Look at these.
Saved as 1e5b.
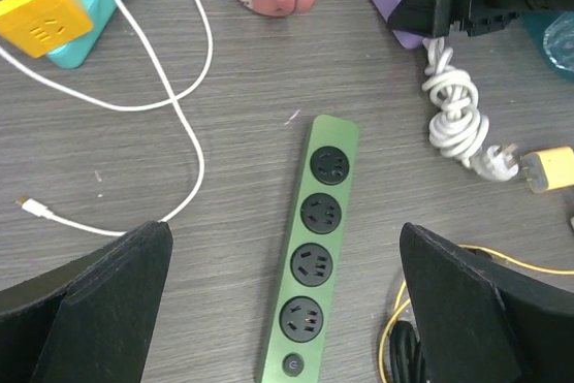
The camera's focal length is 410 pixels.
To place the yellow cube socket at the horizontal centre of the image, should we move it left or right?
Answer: right
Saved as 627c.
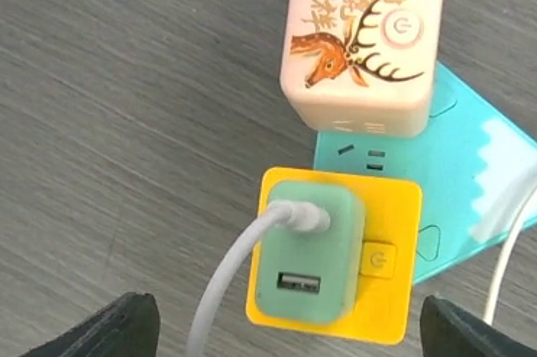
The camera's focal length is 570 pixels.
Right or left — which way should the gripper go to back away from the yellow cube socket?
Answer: left
